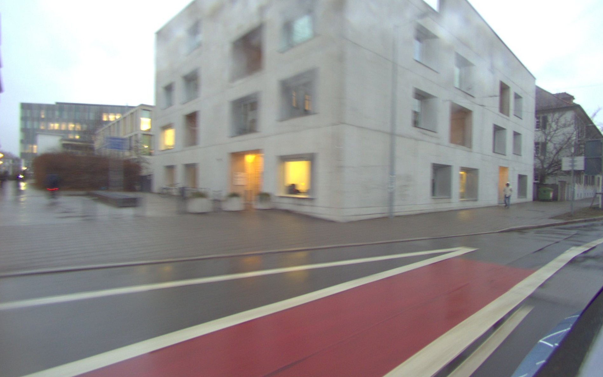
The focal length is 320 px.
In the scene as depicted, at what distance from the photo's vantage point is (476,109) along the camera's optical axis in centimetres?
2153

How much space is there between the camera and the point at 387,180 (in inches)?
575

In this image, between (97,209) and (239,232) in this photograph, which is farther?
(97,209)

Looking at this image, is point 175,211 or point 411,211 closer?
point 175,211

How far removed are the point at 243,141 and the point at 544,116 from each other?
135 feet

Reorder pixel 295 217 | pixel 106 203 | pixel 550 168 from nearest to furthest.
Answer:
pixel 295 217
pixel 106 203
pixel 550 168

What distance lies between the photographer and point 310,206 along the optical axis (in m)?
13.9

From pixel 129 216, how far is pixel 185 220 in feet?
7.63

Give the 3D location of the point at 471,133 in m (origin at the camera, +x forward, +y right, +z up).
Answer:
(21.61, 11.50, 3.61)

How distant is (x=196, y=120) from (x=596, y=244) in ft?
76.0

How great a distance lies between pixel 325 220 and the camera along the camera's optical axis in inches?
506

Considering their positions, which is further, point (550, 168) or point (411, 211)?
point (550, 168)

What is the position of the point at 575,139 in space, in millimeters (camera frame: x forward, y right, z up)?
(38265, 32677, 5646)

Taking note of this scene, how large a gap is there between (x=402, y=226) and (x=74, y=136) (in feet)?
83.0

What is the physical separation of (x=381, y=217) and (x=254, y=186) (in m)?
9.29

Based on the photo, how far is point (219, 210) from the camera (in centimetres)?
1352

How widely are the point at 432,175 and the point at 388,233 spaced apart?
8.35 m

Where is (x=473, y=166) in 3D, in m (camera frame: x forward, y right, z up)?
(21.98, 11.87, 1.43)

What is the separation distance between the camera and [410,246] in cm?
1569

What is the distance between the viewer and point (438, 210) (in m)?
18.1

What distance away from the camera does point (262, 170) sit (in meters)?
16.6

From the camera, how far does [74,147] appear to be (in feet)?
81.4

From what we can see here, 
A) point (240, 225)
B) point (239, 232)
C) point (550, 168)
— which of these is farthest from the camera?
point (550, 168)
